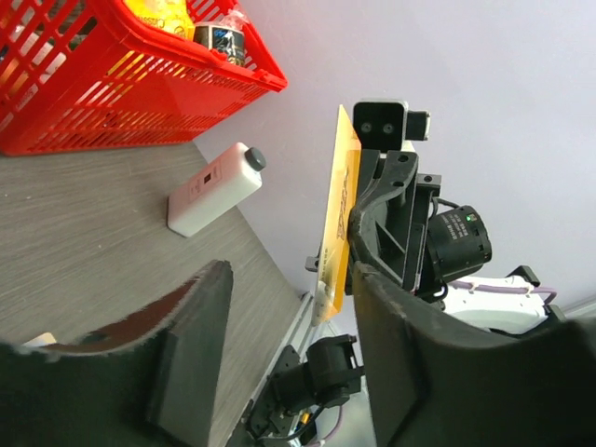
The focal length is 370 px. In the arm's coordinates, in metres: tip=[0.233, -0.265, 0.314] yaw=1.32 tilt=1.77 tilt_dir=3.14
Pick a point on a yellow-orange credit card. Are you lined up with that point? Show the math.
Yellow-orange credit card: at (331, 274)
Spot straight below the gripper: (290, 270)
Gap right in the image: about 0.014 m
Gap up in the image: about 0.003 m
Image right, in the arm's axes = (cos(yaw), sin(yaw)) = (cos(1.32), sin(1.32)) = (0.248, 0.969)
Image up, in the arm's axes = (-sin(yaw), cos(yaw)) = (-0.969, 0.248)
Move = gap right * image right + gap up * image up = 0.014 * (0.248, 0.969) + 0.003 * (-0.969, 0.248) = (0.001, 0.014) m
Target = tip + move = (0.233, -0.265) + (0.001, 0.014) = (0.234, -0.251) m
Length of the move = sqrt(0.001^2 + 0.014^2) = 0.014 m
Lined up (within 0.02 m)? 0.014 < 0.02, so yes
